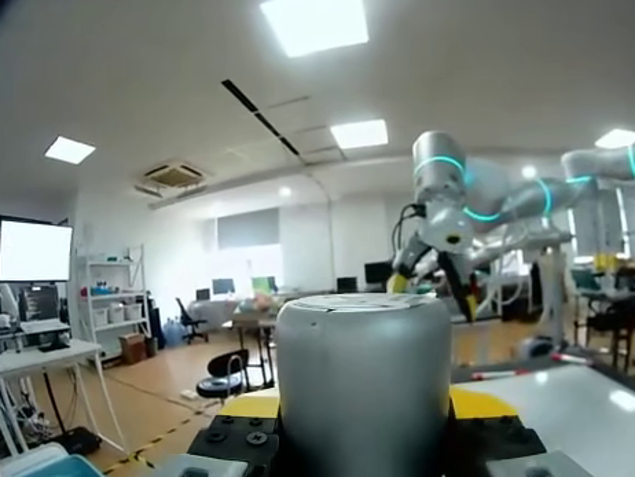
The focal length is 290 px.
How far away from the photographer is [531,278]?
347.9 cm

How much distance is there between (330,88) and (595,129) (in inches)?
133.02

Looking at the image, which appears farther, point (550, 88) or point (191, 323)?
point (191, 323)

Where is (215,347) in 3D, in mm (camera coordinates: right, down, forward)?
(-1723, 1691, 4302)

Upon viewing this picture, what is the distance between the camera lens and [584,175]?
1.621 ft

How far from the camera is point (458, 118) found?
9.151ft

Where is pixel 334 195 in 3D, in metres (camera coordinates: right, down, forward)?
(0.284, -0.736, 5.000)

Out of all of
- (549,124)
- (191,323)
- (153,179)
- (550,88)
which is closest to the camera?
(550,88)

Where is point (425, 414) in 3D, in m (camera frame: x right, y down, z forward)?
(0.027, 0.046, 0.063)

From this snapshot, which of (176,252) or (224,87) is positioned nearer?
(224,87)

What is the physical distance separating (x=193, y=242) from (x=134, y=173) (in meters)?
2.250

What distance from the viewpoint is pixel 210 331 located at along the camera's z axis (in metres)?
4.888

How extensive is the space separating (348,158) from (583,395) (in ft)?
12.756

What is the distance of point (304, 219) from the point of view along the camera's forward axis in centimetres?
506.1

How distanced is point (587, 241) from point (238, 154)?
18.570 feet

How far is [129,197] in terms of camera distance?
4.246m

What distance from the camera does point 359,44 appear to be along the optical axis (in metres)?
1.790

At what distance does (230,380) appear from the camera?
154.9 centimetres

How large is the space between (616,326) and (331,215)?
4348mm

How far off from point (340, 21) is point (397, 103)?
130.1 cm

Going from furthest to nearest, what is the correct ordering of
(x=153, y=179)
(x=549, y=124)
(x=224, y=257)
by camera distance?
(x=224, y=257) → (x=153, y=179) → (x=549, y=124)

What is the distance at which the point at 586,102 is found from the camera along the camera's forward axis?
1828 millimetres

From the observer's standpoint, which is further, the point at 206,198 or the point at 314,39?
the point at 206,198
